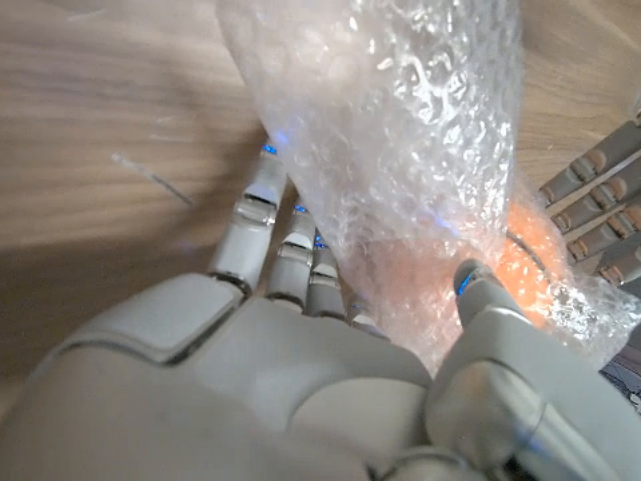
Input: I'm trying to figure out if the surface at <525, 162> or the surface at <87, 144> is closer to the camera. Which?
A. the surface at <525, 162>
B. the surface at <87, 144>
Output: B. the surface at <87, 144>
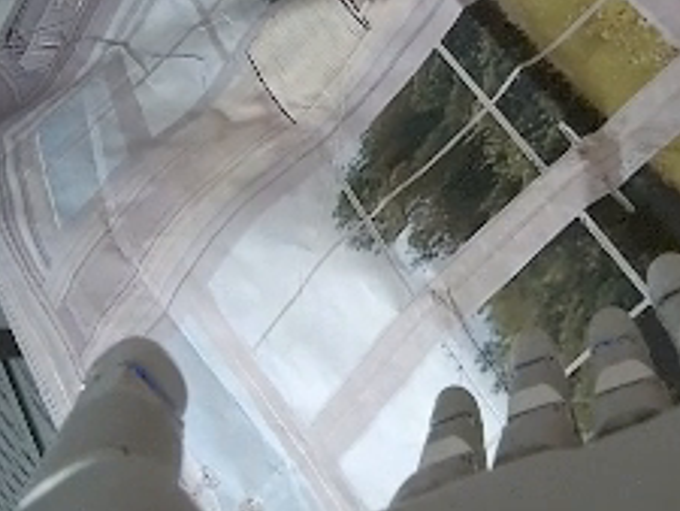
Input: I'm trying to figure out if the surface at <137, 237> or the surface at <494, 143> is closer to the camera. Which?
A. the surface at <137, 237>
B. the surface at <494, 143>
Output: B. the surface at <494, 143>
